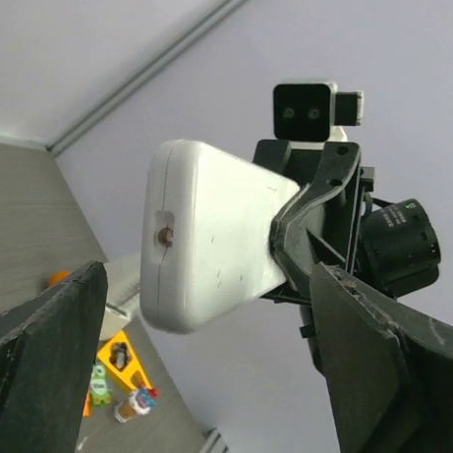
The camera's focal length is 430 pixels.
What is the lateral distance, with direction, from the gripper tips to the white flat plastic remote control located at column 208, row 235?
left 1 mm
